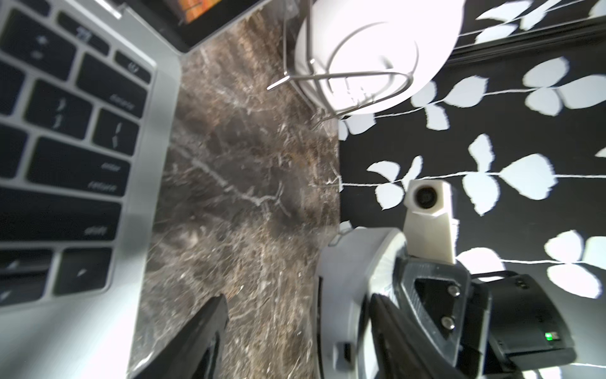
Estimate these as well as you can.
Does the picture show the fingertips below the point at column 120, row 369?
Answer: No
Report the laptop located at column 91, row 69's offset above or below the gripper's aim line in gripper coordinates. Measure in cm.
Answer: Up 8.8 centimetres
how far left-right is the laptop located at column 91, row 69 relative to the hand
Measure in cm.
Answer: Left 8.7 centimetres
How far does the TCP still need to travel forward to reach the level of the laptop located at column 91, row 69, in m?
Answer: Around 0.038 metres
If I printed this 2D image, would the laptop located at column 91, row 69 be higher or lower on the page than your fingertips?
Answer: Higher
